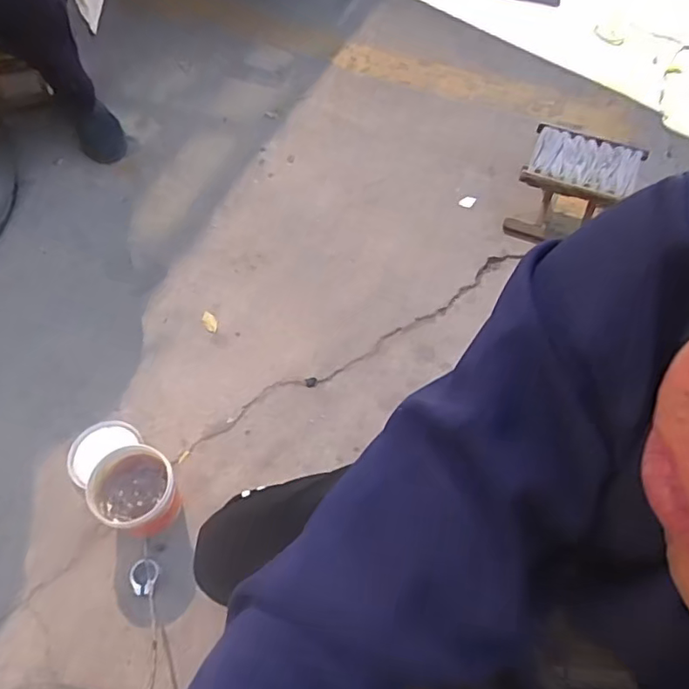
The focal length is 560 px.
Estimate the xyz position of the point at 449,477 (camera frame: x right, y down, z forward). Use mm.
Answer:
(43, 54, 229)

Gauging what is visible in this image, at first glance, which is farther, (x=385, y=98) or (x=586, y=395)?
(x=385, y=98)

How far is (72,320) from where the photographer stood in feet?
3.710

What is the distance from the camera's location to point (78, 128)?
134.3 centimetres

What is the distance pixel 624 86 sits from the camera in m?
1.702

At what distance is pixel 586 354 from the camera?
21.5 centimetres

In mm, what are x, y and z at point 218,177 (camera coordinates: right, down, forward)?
(-305, -404, 1356)

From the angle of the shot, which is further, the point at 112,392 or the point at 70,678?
the point at 112,392

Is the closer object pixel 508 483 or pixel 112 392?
pixel 508 483

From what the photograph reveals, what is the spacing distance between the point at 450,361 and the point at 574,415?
0.906 metres

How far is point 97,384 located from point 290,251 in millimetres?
491

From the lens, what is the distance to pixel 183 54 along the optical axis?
4.965 feet

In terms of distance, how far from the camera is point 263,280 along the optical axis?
3.947ft

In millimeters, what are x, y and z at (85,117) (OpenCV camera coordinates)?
(-627, -549, 1353)

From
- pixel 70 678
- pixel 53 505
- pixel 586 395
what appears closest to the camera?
pixel 586 395

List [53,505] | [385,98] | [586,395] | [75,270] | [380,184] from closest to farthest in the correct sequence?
[586,395]
[53,505]
[75,270]
[380,184]
[385,98]

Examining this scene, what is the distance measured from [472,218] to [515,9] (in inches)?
40.01

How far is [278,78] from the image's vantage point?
1.534 meters

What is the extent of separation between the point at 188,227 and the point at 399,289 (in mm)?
513

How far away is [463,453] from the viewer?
0.229 metres

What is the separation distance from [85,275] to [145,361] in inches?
10.77

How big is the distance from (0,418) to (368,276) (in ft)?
2.476

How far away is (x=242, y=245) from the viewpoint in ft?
4.073
